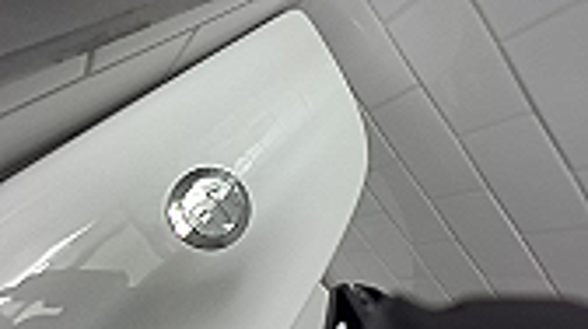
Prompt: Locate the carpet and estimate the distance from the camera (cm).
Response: This photo doesn't show any carpet.

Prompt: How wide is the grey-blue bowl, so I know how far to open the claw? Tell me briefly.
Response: I can't answer that: there isn't a grey-blue bowl in the photo.

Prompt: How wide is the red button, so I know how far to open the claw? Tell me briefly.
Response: This image doesn't seem to have a red button in it.

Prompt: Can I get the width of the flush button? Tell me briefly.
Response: Best guess: 5.9 centimetres.

